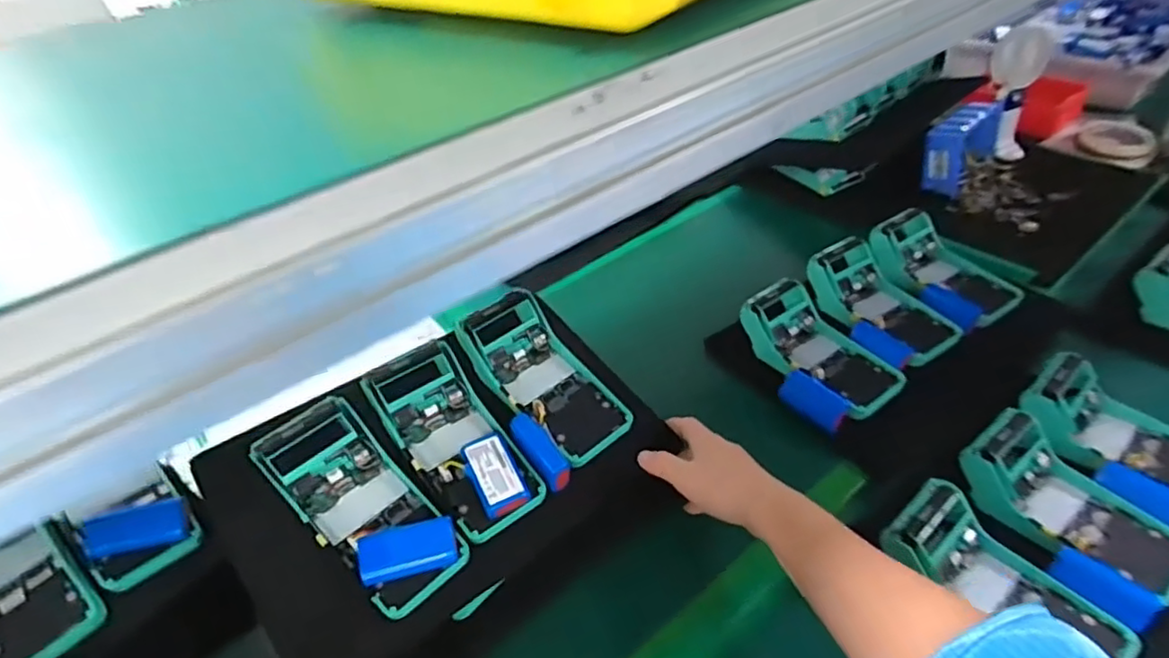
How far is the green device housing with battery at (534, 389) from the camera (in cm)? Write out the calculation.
Edges: (481, 309), (601, 452)
Real size ≈ 17.1 cm
Size in the image = √((601 − 481)² + (452 − 309)²) = 187 px
Focal length ≈ 620 px
Depth = focal length × real size / size in the image = 620 × 17.1 / 187 = 56.7 cm
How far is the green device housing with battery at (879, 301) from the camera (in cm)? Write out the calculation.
Edges: (817, 253), (932, 359)
Real size ≈ 17.4 cm
Size in the image = √((932 − 817)² + (359 − 253)²) = 156 px
Depth = focal length × real size / size in the image = 620 × 17.4 / 156 = 69.2 cm
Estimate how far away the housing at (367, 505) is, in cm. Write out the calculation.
Edges: (286, 421), (433, 592)
Real size ≈ 17.5 cm
Size in the image = √((433 − 286)² + (592 − 421)²) = 225 px
Depth = focal length × real size / size in the image = 620 × 17.5 / 225 = 48.2 cm
